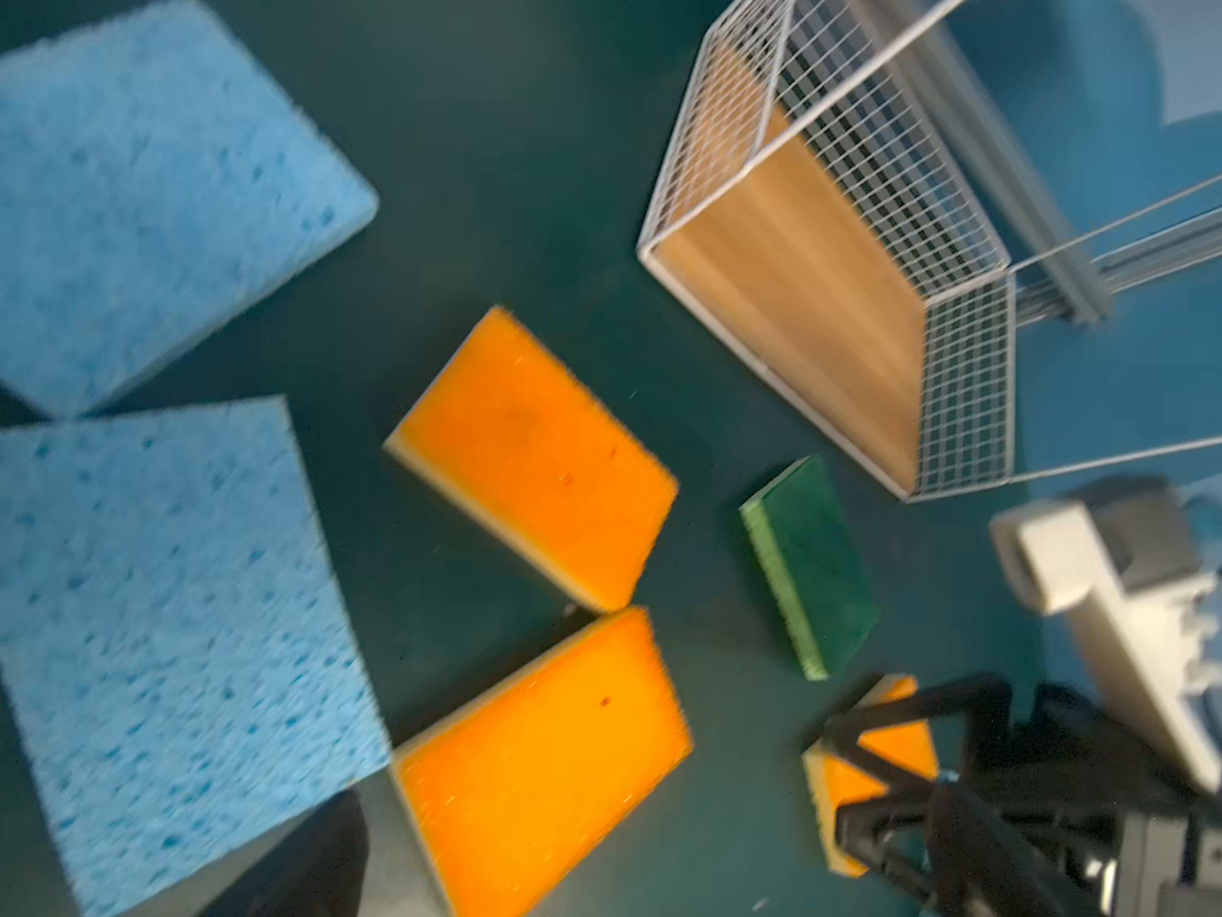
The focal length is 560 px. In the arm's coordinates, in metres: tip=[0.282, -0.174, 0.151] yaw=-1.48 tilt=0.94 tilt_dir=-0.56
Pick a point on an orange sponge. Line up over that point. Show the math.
Orange sponge: at (506, 435)
Going straight down, the gripper lands at: (399, 688)
Error right in the picture ≈ 0.024 m
Error up in the picture ≈ 0.088 m
Picture right, in the arm's axes = (cos(yaw), sin(yaw)) = (cos(-1.48), sin(-1.48)) = (0.091, -0.996)
Picture up, in the arm's axes = (-sin(yaw), cos(yaw)) = (0.996, 0.091)
Move = error right × picture right + error up × picture up = 0.024 × (0.091, -0.996) + 0.088 × (0.996, 0.091) = (0.090, -0.016) m
New position = tip + move = (0.282, -0.174) + (0.090, -0.016) = (0.372, -0.190) m
Length of the move = √(0.090² + (-0.016)²) = 0.091 m
Lined up before moving (within 0.02 m)? 0.091 ≥ 0.02, so no
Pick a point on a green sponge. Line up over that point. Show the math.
Green sponge: at (793, 518)
Going straight down, the gripper lands at: (399, 688)
Error right in the picture ≈ 0.204 m
Error up in the picture ≈ 0.073 m
Picture right, in the arm's axes = (cos(yaw), sin(yaw)) = (cos(-1.48), sin(-1.48)) = (0.091, -0.996)
Picture up, in the arm's axes = (-sin(yaw), cos(yaw)) = (0.996, 0.091)
Move = error right × picture right + error up × picture up = 0.204 × (0.091, -0.996) + 0.073 × (0.996, 0.091) = (0.091, -0.197) m
New position = tip + move = (0.282, -0.174) + (0.091, -0.197) = (0.373, -0.371) m
Length of the move = √(0.091² + (-0.197)²) = 0.217 m
Lined up before moving (within 0.02 m)? 0.217 ≥ 0.02, so no
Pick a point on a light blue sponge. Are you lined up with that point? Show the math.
Light blue sponge: at (103, 186)
Going straight down, the gripper lands at: (399, 688)
Error right in the picture ≈ -0.099 m
Error up in the picture ≈ 0.138 m
Picture right, in the arm's axes = (cos(yaw), sin(yaw)) = (cos(-1.48), sin(-1.48)) = (0.091, -0.996)
Picture up, in the arm's axes = (-sin(yaw), cos(yaw)) = (0.996, 0.091)
Move = error right × picture right + error up × picture up = -0.099 × (0.091, -0.996) + 0.138 × (0.996, 0.091) = (0.128, 0.111) m
New position = tip + move = (0.282, -0.174) + (0.128, 0.111) = (0.410, -0.063) m
Length of the move = √(0.128² + 0.111²) = 0.169 m
Lined up (within 0.02 m)? 0.169 ≥ 0.02, so no
